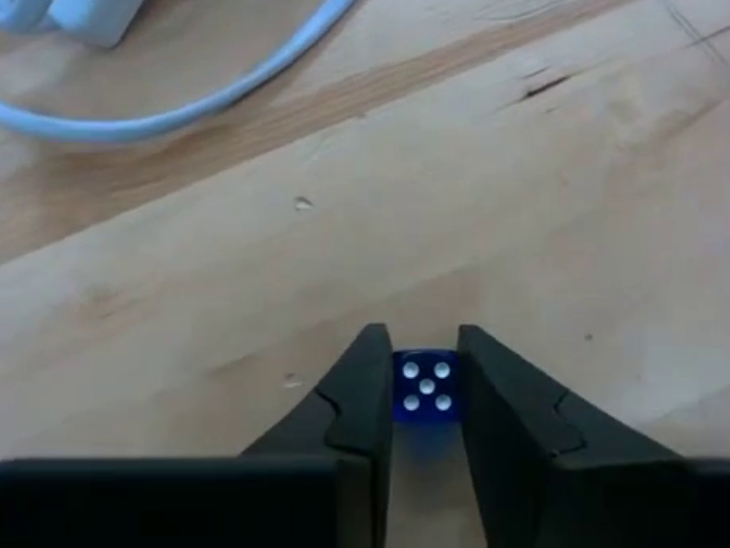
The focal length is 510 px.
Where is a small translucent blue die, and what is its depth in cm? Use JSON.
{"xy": [426, 399], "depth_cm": 9.3}
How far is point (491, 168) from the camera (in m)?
0.103
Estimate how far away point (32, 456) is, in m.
0.102
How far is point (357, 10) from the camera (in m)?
0.111
